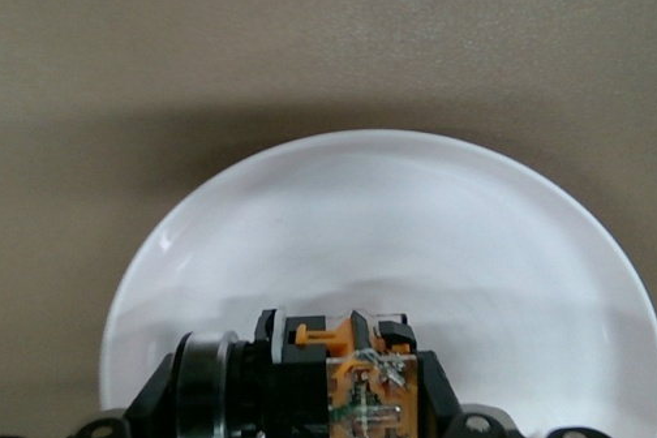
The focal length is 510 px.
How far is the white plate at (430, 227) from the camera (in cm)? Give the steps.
Actual size: about 16.7 cm
Opposite edges: (136, 255), (654, 315)
Size in the image = sqrt((654 - 136)^2 + (315 - 255)^2) = 521 px
Depth = focal length * actual size / size in the image = 510 * 16.7 / 521 = 16.3 cm
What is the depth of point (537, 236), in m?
0.166
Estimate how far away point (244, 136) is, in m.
0.173
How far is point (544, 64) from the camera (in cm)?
16.2
